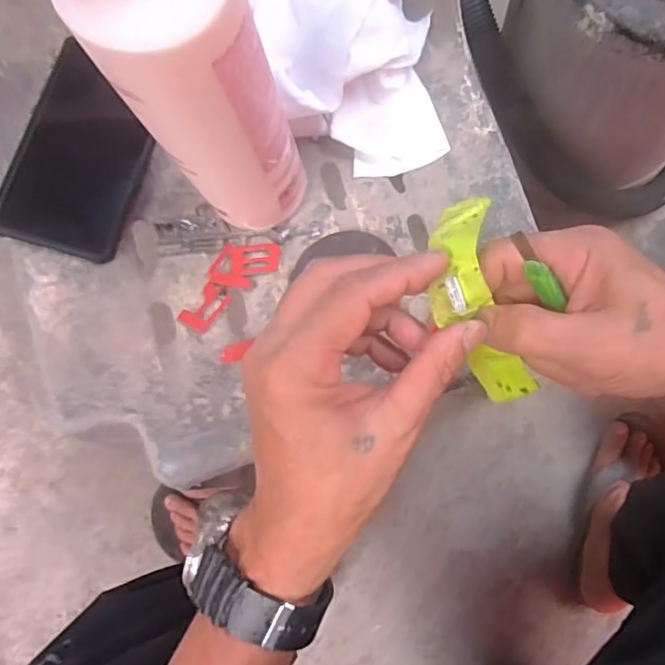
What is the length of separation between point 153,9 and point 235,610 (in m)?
0.259

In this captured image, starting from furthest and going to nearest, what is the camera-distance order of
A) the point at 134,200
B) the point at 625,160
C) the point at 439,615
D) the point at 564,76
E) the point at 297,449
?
1. the point at 439,615
2. the point at 625,160
3. the point at 564,76
4. the point at 134,200
5. the point at 297,449

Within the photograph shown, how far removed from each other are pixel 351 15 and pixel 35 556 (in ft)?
2.535

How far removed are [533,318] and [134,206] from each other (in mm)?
345

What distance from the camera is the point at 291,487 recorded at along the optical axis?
233mm

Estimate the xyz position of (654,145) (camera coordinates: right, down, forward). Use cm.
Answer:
(38.6, -22.4, 60.6)

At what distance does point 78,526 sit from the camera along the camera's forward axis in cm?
79.8

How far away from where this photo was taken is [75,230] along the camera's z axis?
0.437 meters

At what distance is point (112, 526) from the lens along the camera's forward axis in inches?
30.96

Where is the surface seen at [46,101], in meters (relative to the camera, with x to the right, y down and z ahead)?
(-0.202, -0.168, 0.444)

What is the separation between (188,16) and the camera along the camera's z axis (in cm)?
25.6

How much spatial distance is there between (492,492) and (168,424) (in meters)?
0.496

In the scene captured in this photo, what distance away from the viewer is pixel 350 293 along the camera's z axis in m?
0.224

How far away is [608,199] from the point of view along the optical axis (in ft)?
2.278

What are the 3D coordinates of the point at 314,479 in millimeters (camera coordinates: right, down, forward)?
(-5, 60, 229)

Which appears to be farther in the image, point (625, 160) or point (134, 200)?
point (625, 160)

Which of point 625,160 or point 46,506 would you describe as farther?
point 46,506

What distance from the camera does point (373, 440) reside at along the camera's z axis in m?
0.232

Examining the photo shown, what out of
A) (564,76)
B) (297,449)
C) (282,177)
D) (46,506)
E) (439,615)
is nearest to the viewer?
(297,449)

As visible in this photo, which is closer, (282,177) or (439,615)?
(282,177)

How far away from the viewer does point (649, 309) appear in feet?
0.724

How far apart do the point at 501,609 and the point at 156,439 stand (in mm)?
556

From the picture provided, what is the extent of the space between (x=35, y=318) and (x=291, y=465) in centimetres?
27.8
